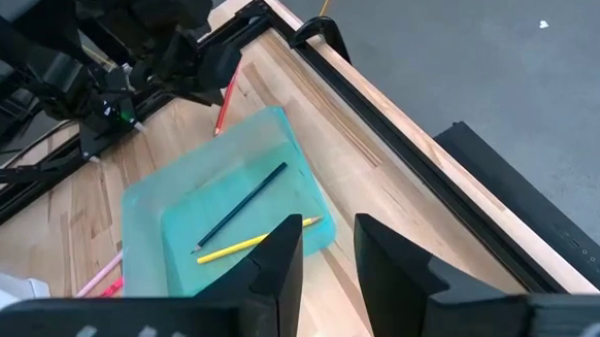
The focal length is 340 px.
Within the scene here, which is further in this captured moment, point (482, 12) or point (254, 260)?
point (482, 12)

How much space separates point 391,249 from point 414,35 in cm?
181.8

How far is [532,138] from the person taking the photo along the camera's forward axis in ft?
4.001

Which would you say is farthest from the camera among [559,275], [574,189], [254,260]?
[574,189]

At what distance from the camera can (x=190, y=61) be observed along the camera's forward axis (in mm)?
469

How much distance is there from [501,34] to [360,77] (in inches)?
53.88

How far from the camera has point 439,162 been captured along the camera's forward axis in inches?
14.86

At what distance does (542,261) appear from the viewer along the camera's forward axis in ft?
0.970

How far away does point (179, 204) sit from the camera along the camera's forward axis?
1.660 ft

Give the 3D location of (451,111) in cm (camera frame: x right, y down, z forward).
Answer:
(63.0, -23.6, 139.2)

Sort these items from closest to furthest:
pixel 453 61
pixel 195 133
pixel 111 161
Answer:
1. pixel 195 133
2. pixel 111 161
3. pixel 453 61

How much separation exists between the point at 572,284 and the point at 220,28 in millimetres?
667

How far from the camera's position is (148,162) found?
0.580 m

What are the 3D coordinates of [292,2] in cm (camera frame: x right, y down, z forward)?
(-5.0, -108.1, 218.0)

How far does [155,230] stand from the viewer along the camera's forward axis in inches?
18.95

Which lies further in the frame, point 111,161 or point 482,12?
point 482,12

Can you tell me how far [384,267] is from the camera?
0.078 metres

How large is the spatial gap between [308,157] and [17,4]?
0.851 meters

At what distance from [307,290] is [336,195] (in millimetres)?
118

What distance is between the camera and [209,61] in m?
0.457

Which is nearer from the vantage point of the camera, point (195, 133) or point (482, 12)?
point (195, 133)

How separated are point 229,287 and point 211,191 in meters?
0.453

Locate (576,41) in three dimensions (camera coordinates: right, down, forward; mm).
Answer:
(1120, -513, 1343)
